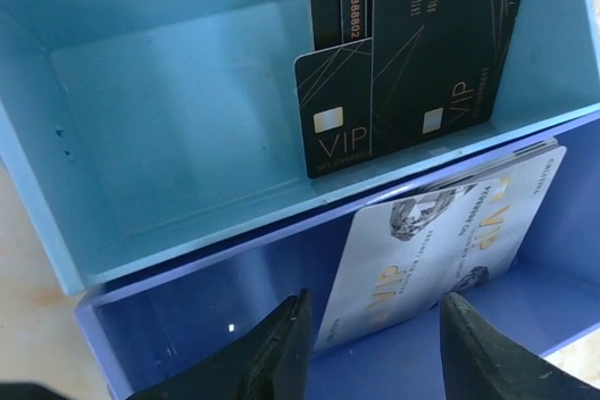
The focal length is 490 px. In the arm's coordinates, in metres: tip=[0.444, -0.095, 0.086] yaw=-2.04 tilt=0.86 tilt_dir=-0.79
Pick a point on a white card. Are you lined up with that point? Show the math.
White card: at (431, 252)
Going straight down, the gripper lands at: (351, 293)
Error right in the picture ~ 0.029 m
Error up in the picture ~ 0.014 m
Picture right, in the arm's axes = (cos(yaw), sin(yaw)) = (cos(-2.04), sin(-2.04)) = (-0.452, -0.892)
Picture up, in the arm's axes = (-sin(yaw), cos(yaw)) = (0.892, -0.452)
Move = error right * picture right + error up * picture up = 0.029 * (-0.452, -0.892) + 0.014 * (0.892, -0.452) = (-0.001, -0.032) m
Goal = tip + move = (0.444, -0.095) + (-0.001, -0.032) = (0.443, -0.127) m
Distance to move = sqrt((-0.001)**2 + (-0.032)**2) = 0.032 m
Lined up (within 0.02 m)? 0.032 >= 0.02, so no
